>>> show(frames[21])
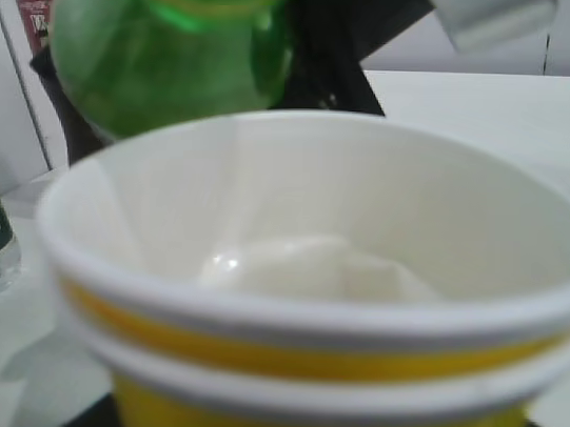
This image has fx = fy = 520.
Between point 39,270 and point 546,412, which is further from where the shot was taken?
Point 39,270 is the farther one.
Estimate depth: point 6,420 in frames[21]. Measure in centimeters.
Maybe 22.8 centimeters.
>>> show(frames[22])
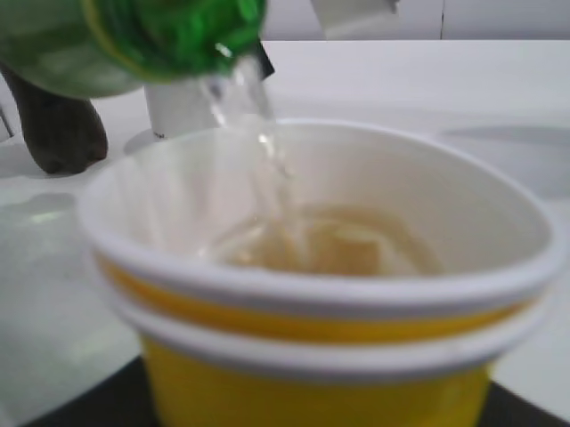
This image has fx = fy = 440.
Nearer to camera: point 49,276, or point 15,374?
Going with point 15,374.
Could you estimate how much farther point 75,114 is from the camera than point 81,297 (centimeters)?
11.1 centimeters, approximately.
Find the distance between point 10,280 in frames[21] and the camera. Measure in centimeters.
About 31.4 centimeters.
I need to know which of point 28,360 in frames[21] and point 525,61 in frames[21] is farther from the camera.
That's point 525,61 in frames[21].
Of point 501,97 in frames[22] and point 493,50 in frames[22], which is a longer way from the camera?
Point 493,50 in frames[22] is farther.
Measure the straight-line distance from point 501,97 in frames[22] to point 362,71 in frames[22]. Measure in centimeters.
16.4 centimeters or so.
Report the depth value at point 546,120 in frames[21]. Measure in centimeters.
48.8 centimeters.
